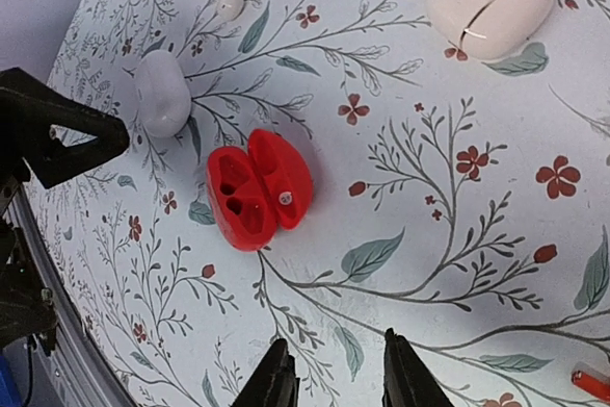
**Question:** hey, in this photo is the small cream case at (491, 0) on the left or right side of the red charging case at (260, 188)?
**Answer:** Right.

**Question:** Which vertical direction in the frame gets the red charging case at (260, 188) over to the small cream case at (491, 0)?
**Answer:** Up.

